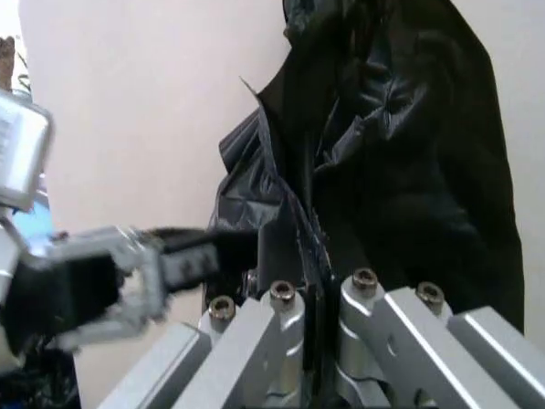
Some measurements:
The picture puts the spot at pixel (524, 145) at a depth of 23.6 cm.
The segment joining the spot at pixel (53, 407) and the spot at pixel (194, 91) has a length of 71.2 cm.
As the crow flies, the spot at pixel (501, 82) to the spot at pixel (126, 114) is 44.7 cm.
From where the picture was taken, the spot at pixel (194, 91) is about 37.4 cm away.
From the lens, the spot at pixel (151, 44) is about 39.5 cm away.
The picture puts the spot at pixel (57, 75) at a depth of 49.6 cm.
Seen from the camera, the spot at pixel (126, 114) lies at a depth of 43.5 cm.
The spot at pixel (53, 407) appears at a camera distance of 68.6 cm.
